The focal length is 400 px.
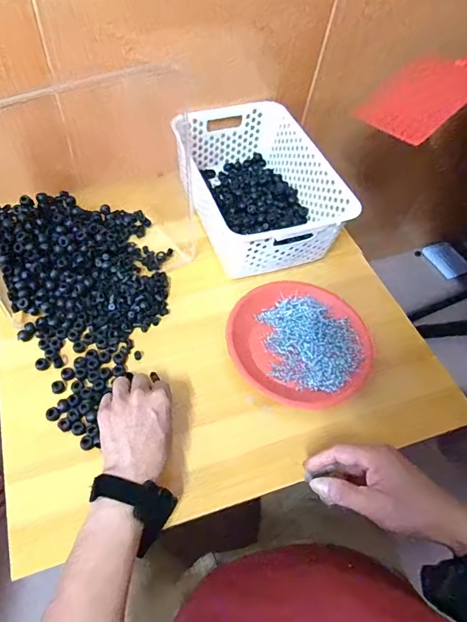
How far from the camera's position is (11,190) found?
2.089ft

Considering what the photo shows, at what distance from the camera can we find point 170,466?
0.472m

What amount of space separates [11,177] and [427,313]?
141.8 cm

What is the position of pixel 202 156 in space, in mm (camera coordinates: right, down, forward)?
(-64, -292, 761)

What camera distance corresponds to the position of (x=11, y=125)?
600 mm

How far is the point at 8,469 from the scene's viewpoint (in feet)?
1.465

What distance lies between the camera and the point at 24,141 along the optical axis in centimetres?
62.0

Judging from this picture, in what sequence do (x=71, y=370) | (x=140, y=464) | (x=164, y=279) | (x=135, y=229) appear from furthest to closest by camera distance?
(x=135, y=229) → (x=164, y=279) → (x=71, y=370) → (x=140, y=464)

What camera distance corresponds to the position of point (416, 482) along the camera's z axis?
40.7 cm

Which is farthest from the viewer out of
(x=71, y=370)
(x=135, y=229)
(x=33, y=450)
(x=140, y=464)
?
(x=135, y=229)

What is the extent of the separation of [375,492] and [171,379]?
27.1cm

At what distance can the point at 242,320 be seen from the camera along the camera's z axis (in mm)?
594

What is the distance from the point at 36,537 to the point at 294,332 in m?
0.412

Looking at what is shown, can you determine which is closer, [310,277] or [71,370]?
[71,370]

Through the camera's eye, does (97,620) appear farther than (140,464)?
No

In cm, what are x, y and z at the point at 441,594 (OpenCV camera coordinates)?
(18.0, 25.2, 38.6)

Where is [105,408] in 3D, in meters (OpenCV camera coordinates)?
(-0.143, 0.109, 0.432)

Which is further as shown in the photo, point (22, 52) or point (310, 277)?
point (310, 277)

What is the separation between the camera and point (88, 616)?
30.9cm

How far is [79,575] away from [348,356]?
0.415 meters

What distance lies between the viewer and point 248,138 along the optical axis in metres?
0.771

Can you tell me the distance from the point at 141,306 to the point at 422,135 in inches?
18.61

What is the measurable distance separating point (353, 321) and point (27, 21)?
0.604 m
